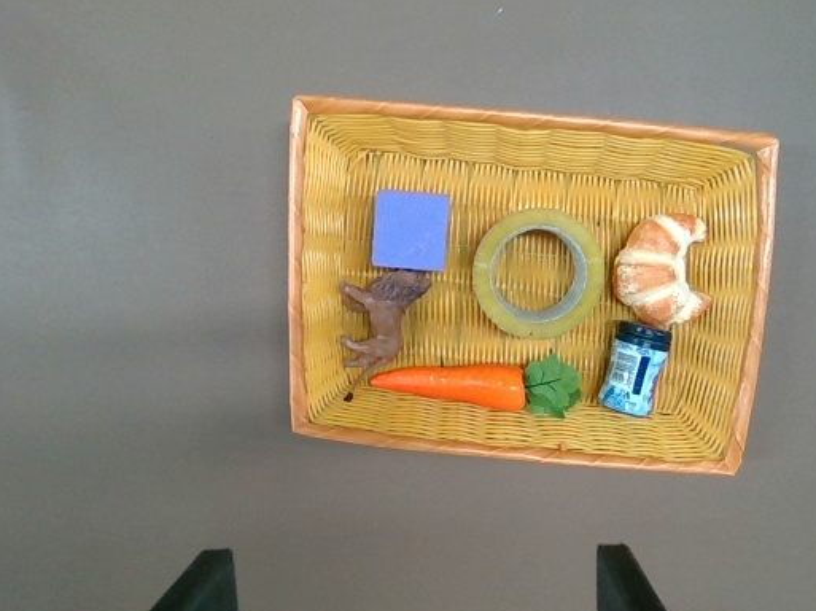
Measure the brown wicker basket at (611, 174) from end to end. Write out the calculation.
Physical size: about 39.4 cm
Opposite edges: (290, 267), (765, 305)
Size in pixels = sqrt((765 - 290)^2 + (305 - 267)^2) = 477 px
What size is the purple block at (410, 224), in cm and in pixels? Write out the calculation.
Physical size: about 6.1 cm
Opposite edges: (407, 267), (413, 193)
Size in pixels = sqrt((413 - 407)^2 + (267 - 193)^2) = 74 px
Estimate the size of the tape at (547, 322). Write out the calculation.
Physical size: about 11.3 cm
Opposite edges: (491, 319), (584, 226)
Size in pixels = sqrt((584 - 491)^2 + (319 - 226)^2) = 132 px
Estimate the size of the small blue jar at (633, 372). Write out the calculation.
Physical size: about 7.7 cm
Opposite edges: (623, 411), (646, 326)
Size in pixels = sqrt((646 - 623)^2 + (411 - 326)^2) = 88 px
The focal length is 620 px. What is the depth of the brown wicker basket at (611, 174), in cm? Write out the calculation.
Distance = focal length * physical size / size in pixels = 620 * 39.4 / 477 = 51.2 cm
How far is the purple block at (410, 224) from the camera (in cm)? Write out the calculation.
Distance = focal length * physical size / size in pixels = 620 * 6.1 / 74 = 51.1 cm
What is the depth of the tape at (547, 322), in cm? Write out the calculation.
Distance = focal length * physical size / size in pixels = 620 * 11.3 / 132 = 53.1 cm
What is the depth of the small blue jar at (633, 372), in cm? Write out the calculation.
Distance = focal length * physical size / size in pixels = 620 * 7.7 / 88 = 54.2 cm
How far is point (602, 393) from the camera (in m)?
0.56
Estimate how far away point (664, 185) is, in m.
0.55
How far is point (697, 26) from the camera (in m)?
0.53
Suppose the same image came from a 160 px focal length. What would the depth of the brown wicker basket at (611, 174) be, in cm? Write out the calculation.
Distance = focal length * physical size / size in pixels = 160 * 39.4 / 477 = 13.2 cm
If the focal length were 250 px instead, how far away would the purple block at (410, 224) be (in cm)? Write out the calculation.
Distance = focal length * physical size / size in pixels = 250 * 6.1 / 74 = 20.6 cm
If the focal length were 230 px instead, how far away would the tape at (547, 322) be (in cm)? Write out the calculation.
Distance = focal length * physical size / size in pixels = 230 * 11.3 / 132 = 19.7 cm
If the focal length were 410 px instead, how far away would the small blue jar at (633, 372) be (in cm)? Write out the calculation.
Distance = focal length * physical size / size in pixels = 410 * 7.7 / 88 = 35.9 cm
